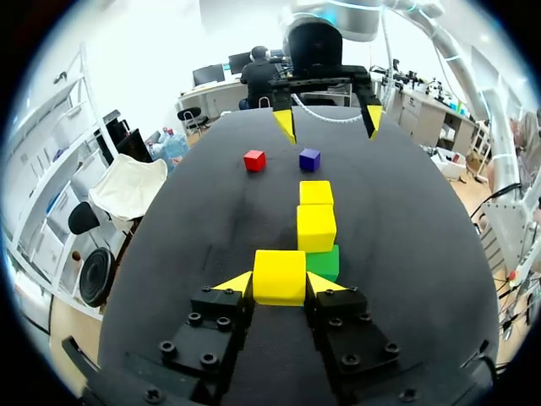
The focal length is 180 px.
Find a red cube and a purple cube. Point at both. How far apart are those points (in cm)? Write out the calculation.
Red cube: at (254, 160), depth ≈ 32.4 cm
Purple cube: at (310, 156), depth ≈ 30.8 cm
Offset across the image ≈ 10.2 cm
Depth offset = 32.4 - 30.8 = 1.6 cm
Total distance = √(offset across the image² + depth offset²) = √(10.2² + 1.6²) = 10.3 cm
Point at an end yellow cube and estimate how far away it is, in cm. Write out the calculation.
Pixel: (314, 192)
Opposite edges: (299, 192), (331, 192)
Size in pixels = 331 - 299 = 32 px
Actual size ≈ 3.0 cm
Depth = focal length × actual size / size in pixels = 180 × 3.0 / 32 = 16.9 cm
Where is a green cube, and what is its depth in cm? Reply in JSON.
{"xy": [324, 264], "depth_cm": 14.4}
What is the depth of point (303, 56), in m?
0.161
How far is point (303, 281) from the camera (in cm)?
9.4
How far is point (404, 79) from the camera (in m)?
1.204
